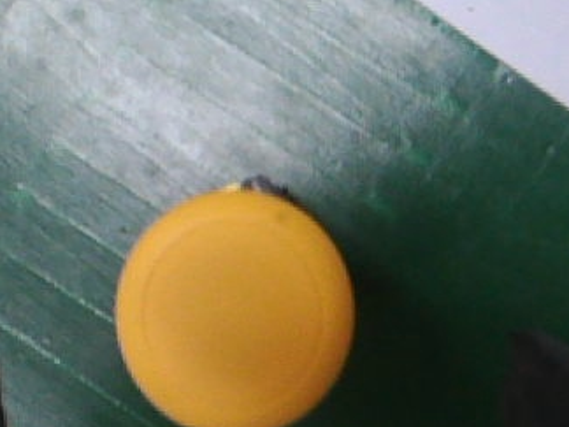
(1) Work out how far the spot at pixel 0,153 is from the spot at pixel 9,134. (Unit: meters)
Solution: 0.005 m
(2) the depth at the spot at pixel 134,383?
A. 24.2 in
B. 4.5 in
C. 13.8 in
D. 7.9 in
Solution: D
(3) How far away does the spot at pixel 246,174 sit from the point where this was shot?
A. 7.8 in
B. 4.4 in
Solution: A
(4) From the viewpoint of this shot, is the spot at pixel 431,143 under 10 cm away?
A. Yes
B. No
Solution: B
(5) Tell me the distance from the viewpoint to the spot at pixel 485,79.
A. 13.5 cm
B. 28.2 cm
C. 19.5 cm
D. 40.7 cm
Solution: C
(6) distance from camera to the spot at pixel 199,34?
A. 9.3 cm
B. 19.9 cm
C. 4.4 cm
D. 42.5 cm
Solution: B
